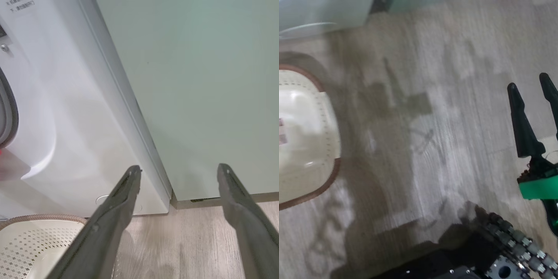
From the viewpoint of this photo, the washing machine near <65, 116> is 0.30 m away.
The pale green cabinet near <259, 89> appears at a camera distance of 0.22 m.
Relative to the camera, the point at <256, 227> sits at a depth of 0.06 m.
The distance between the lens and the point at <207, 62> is 0.21 m.
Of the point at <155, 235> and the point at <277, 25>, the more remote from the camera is the point at <155, 235>.
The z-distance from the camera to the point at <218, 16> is 0.17 m.
